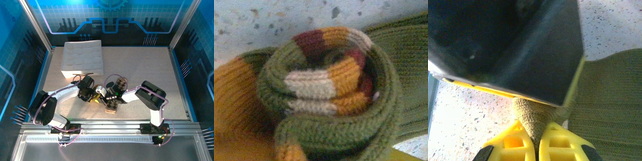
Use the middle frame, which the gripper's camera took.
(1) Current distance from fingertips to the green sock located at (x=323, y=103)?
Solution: Looks like 42 millimeters.
